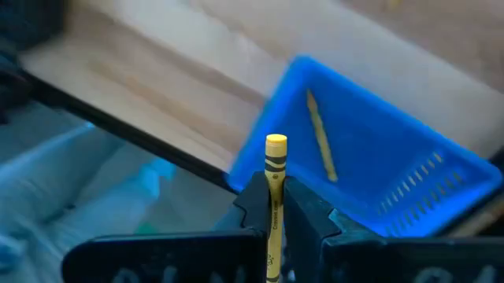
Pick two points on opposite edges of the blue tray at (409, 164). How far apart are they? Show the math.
True size: about 16.9 cm
Opposite edges: (260, 116), (445, 224)
Size in pixels = sqrt((445 - 260)^2 + (224 - 116)^2) = 214 px
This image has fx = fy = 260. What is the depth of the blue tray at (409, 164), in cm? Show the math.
Distance = focal length * true size / size in pixels = 260 * 16.9 / 214 = 20.5 cm
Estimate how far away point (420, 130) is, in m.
0.203
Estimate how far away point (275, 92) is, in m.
0.220
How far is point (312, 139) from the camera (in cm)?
23.1
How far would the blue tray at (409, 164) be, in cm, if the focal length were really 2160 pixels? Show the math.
Distance = focal length * true size / size in pixels = 2160 * 16.9 / 214 = 170.6 cm
